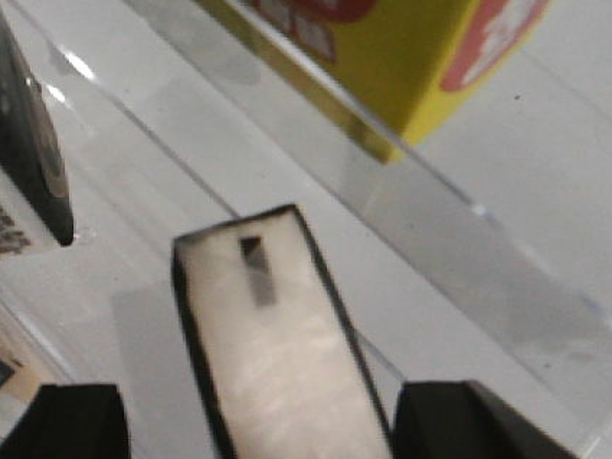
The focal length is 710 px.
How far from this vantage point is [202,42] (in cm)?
13.5

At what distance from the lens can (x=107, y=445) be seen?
0.10 m

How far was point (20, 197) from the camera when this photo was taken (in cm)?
15.5

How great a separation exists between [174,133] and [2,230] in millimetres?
129

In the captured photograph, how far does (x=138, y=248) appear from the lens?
267mm

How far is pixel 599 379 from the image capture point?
124 millimetres

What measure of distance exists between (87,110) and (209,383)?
8.31 inches

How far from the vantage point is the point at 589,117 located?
0.32 m

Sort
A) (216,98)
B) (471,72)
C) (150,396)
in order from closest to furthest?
(471,72) → (150,396) → (216,98)

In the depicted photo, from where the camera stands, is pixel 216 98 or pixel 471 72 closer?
pixel 471 72

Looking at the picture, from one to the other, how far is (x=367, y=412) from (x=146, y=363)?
0.531 ft

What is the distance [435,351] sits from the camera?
10.55 inches

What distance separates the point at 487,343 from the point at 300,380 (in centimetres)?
18.1

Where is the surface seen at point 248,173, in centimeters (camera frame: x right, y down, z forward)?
(-2.3, -2.3, 28.5)

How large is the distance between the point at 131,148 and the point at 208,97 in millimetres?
40

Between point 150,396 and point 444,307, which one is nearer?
point 150,396

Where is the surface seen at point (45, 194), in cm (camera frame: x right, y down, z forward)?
(-6.1, -0.8, 16.1)

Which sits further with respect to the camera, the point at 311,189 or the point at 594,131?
the point at 594,131

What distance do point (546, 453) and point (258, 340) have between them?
41 millimetres

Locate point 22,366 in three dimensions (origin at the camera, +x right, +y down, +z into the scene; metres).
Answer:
(-0.074, 0.036, 0.181)

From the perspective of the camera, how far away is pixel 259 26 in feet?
0.39

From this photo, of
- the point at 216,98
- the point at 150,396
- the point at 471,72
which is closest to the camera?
the point at 471,72

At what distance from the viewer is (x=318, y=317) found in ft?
0.36
